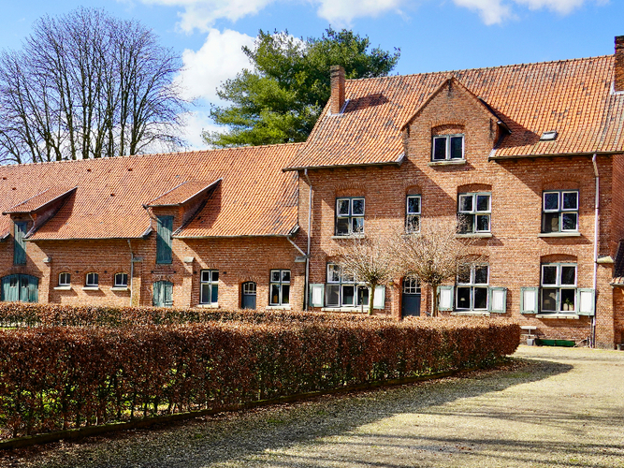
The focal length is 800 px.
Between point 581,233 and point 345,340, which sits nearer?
point 345,340

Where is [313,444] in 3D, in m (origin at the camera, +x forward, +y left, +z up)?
(9.06, -0.02, -2.38)

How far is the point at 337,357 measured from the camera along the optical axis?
545 inches

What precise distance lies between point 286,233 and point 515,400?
20.5 metres

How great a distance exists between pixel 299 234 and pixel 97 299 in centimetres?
1057

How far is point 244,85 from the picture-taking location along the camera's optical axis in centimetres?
4719

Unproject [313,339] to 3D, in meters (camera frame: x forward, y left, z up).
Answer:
(13.22, -0.02, -1.73)

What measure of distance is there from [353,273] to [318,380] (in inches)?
654

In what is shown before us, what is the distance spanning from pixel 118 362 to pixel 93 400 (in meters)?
0.55

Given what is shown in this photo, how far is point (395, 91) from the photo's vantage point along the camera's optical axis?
1433 inches

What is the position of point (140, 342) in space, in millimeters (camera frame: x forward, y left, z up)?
(9330, 2034, -1281)

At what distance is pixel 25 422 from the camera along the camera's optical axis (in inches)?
308

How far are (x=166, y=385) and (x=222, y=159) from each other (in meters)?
29.6

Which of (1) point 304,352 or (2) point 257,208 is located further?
(2) point 257,208

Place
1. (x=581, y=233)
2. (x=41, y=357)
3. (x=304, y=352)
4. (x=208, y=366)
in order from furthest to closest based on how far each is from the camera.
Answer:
(x=581, y=233) → (x=304, y=352) → (x=208, y=366) → (x=41, y=357)

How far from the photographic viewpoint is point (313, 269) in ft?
111

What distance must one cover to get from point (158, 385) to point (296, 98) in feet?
120

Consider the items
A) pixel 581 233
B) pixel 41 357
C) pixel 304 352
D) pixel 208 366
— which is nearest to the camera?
pixel 41 357

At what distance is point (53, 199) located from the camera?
39411 mm

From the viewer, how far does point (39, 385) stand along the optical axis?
7.92 meters

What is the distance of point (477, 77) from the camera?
35.3m

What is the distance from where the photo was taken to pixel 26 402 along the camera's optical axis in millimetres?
7829

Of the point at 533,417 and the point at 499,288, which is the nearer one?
the point at 533,417
